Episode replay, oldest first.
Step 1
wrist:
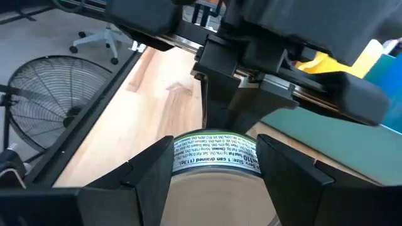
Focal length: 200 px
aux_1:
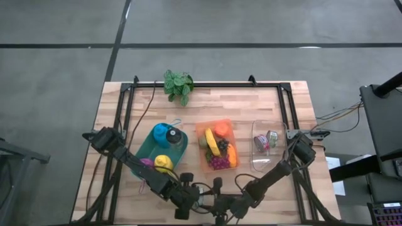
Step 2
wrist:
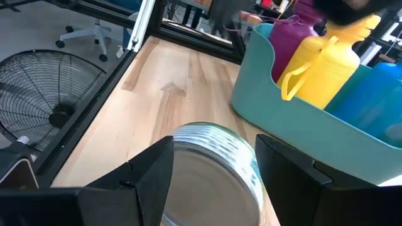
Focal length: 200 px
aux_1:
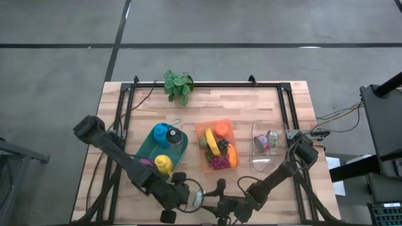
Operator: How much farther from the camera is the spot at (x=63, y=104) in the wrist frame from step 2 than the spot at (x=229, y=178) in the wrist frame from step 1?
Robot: 734 mm.
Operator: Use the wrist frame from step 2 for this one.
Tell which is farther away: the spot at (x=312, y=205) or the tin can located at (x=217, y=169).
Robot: The tin can located at (x=217, y=169).
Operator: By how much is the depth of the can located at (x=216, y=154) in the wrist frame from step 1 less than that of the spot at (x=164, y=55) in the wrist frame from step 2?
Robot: 302 mm.
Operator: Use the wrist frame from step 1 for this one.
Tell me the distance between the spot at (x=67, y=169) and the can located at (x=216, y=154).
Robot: 130 mm.
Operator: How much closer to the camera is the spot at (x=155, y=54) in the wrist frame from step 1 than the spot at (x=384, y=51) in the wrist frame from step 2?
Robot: 2956 mm.
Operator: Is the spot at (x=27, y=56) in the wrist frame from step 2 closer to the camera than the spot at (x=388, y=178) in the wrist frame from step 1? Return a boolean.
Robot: False
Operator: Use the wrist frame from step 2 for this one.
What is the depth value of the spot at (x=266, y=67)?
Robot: 252 mm.
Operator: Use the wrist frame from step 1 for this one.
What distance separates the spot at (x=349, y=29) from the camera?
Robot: 77 mm.
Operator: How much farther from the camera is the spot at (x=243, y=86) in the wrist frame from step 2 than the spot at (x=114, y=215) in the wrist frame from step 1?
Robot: 244 mm.
